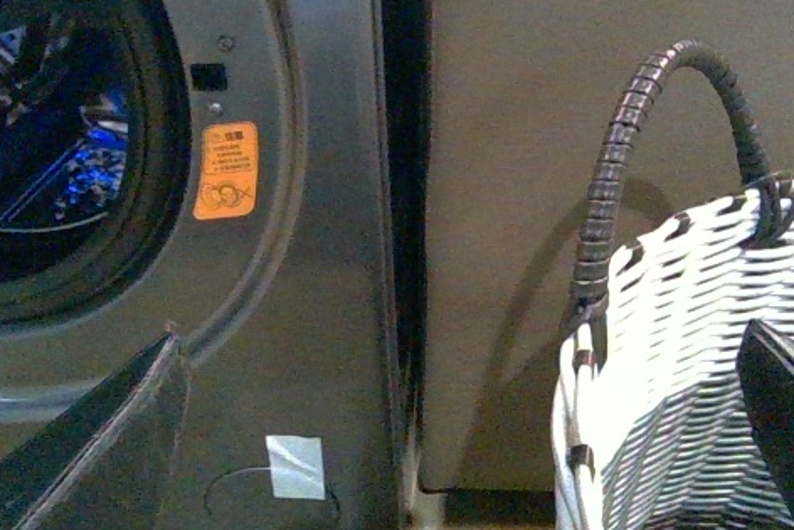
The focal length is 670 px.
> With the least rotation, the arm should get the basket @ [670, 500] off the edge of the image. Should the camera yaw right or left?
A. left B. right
A. left
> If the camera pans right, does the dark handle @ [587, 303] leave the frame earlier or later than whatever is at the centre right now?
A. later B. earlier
A. later
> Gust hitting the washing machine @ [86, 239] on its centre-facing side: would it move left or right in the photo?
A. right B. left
B. left
